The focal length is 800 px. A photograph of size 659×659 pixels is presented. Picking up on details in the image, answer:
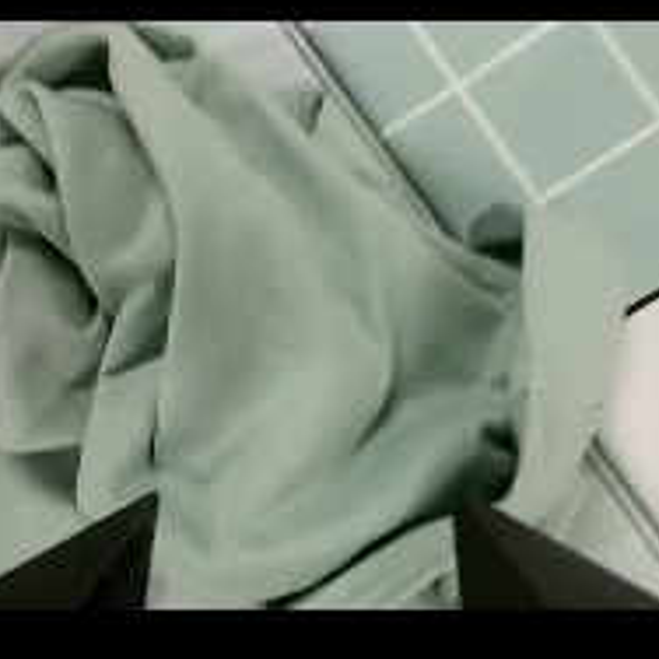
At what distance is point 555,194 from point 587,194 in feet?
0.036

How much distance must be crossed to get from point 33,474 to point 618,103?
0.871 ft

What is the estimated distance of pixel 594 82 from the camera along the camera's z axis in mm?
299

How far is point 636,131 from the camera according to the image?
0.975ft

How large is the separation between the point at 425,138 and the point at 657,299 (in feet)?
0.336

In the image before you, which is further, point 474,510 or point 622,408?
point 622,408

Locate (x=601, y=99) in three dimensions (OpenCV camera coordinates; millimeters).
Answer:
(98, -83, 299)

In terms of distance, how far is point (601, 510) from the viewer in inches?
11.68

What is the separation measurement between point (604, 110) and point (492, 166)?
4.3 cm

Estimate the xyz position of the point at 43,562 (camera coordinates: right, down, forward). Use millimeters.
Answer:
(-53, 43, 146)

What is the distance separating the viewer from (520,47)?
302 mm

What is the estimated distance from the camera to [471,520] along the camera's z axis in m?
0.180

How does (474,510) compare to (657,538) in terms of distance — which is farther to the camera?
(657,538)

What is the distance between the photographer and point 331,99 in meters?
0.307

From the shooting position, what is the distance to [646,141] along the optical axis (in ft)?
0.973

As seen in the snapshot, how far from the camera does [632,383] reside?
295mm

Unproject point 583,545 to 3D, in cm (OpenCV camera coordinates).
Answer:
(9.3, 8.0, 29.7)

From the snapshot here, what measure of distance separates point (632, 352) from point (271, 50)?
17.6cm

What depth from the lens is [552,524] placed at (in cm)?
29.5
